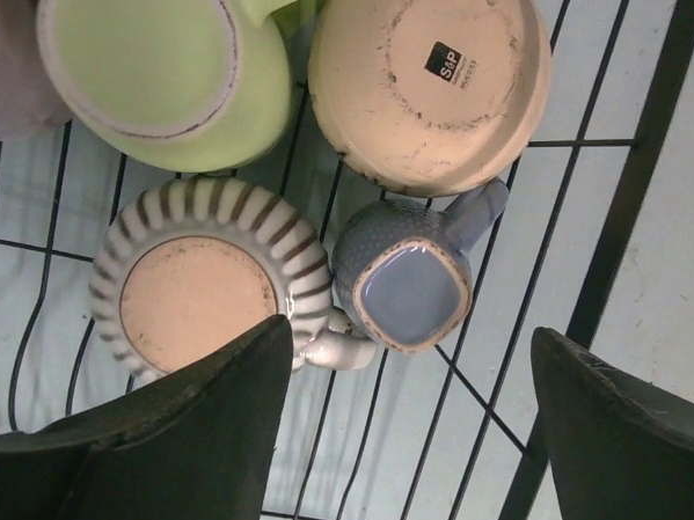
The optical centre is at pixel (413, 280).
Input: hey, could you tell me where the handle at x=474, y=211 is compared to the gripper's fingertips? i'd like x, y, z in inches, with the camera's axes being x right, y down, z forward.
Output: (1.1, -1.9, 2.6)
Input: How far and in which direction is the dark label from the gripper's fingertips? Give it as x, y, z in inches using camera axes x right, y down, z forward.
Output: (0.5, -3.8, 1.0)
